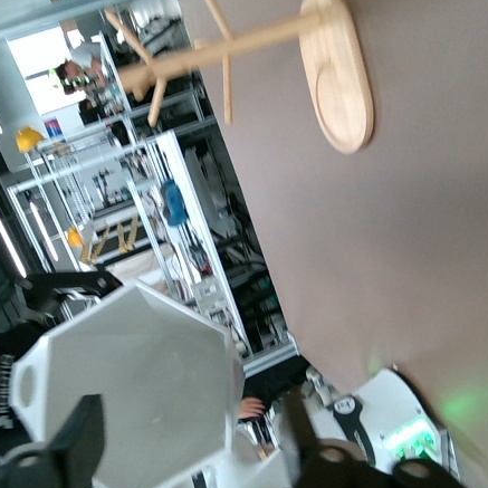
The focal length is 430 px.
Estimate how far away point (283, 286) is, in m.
1.301
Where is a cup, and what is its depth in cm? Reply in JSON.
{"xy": [140, 398], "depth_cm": 19.0}
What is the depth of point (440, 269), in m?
0.556
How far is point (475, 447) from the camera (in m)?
0.639
